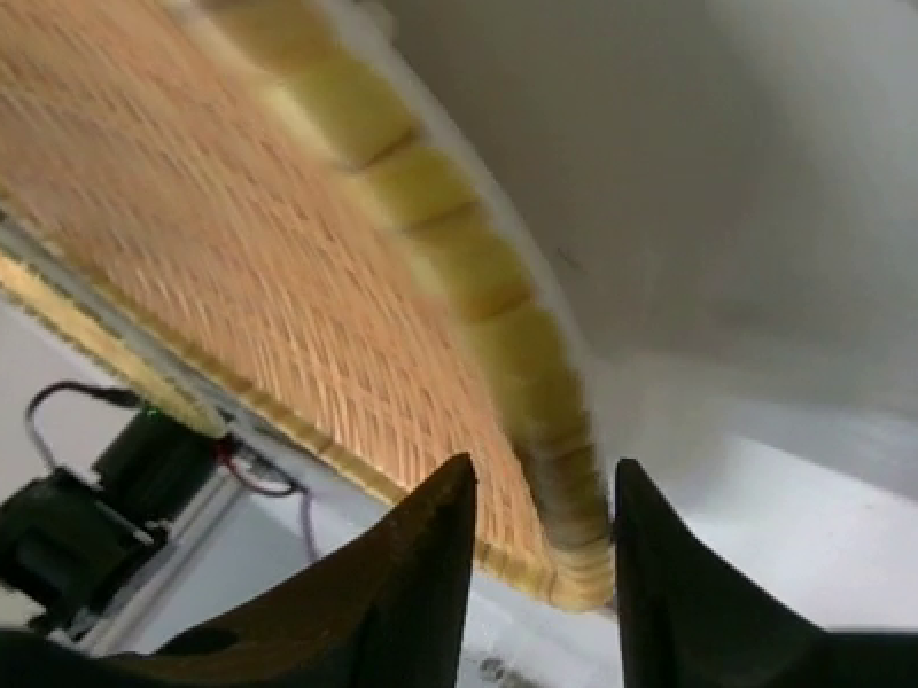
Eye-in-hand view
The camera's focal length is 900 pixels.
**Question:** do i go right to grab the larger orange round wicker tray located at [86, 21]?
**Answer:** no

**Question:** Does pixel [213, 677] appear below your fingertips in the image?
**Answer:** yes

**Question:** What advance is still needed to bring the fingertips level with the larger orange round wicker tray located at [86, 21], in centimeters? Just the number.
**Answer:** 5.1

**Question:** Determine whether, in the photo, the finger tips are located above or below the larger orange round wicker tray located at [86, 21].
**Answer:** below

